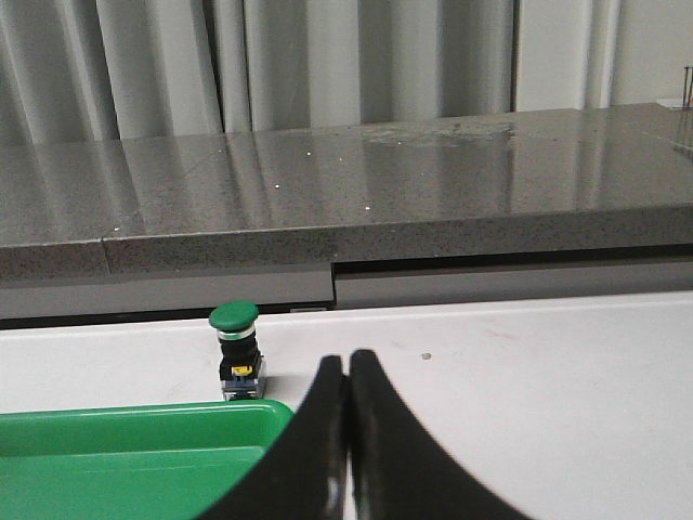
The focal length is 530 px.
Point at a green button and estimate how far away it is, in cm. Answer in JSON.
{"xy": [230, 316], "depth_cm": 41.3}
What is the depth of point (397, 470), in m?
0.070
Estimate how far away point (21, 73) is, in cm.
108.5
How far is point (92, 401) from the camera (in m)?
0.452
